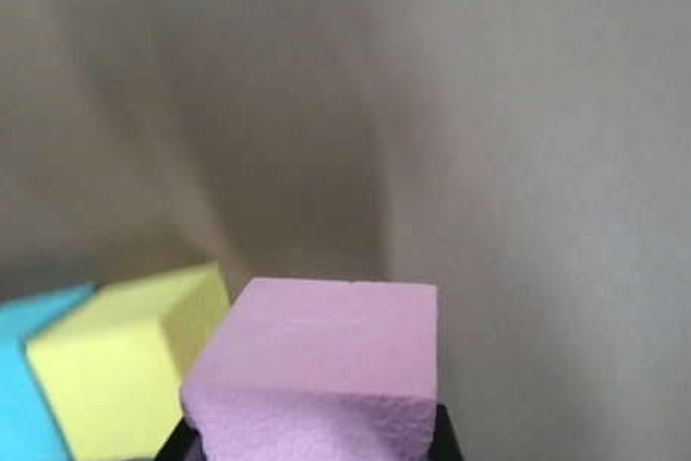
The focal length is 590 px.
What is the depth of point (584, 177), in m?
0.24
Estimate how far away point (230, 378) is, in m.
0.13
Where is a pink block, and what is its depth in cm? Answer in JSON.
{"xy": [309, 393], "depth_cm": 12.9}
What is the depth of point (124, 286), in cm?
28.4
